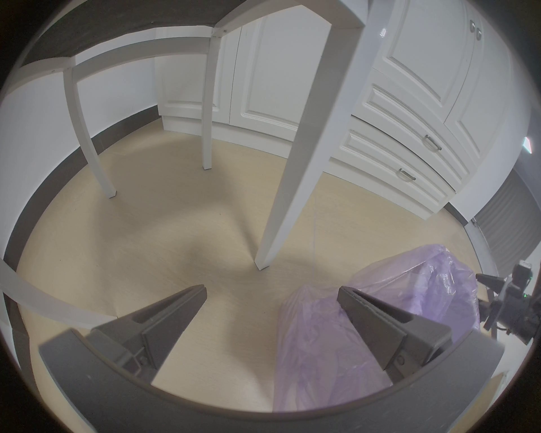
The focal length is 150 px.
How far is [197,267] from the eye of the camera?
26.9cm

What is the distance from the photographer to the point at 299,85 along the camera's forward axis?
379 millimetres

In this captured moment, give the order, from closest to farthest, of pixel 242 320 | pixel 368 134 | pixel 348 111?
pixel 348 111
pixel 242 320
pixel 368 134

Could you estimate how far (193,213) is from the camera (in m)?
0.345

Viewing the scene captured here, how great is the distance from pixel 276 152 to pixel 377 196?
532 mm

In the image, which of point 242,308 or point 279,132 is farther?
point 279,132

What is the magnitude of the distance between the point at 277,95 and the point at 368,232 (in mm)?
569

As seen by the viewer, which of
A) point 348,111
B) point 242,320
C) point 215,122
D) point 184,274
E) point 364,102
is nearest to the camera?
point 348,111

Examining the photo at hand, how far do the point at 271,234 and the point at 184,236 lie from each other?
0.736 feet

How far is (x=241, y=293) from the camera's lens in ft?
0.846

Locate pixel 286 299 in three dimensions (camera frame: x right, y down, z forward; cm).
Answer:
(3.4, 16.5, 26.8)

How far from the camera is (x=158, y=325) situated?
44 millimetres

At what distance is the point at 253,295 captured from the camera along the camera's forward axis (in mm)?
261

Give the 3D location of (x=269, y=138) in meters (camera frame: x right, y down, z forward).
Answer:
(-0.004, -0.327, 0.562)

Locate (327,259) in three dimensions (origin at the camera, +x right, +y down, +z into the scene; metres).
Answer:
(0.145, 0.108, 0.347)

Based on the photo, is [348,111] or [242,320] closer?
[348,111]

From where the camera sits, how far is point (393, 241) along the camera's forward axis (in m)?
0.447

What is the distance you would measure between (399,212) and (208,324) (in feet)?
2.864

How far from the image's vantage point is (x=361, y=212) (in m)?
0.501

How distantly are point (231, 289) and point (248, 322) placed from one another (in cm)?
6.8

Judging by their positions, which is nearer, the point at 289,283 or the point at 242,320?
the point at 242,320

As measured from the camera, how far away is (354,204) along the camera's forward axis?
0.523m

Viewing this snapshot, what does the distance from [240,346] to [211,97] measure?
540mm
